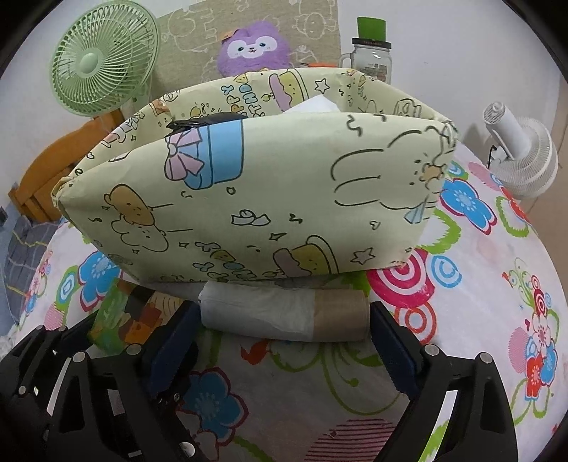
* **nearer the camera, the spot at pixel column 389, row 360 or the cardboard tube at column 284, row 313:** The spot at pixel column 389, row 360
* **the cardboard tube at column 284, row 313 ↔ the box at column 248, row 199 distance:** 6.0 cm
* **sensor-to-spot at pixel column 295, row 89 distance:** 16.1 cm
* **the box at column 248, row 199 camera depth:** 7.6 cm
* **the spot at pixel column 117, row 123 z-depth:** 38.1 cm
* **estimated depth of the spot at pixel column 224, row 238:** 9.3 cm
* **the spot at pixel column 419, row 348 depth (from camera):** 6.5 cm
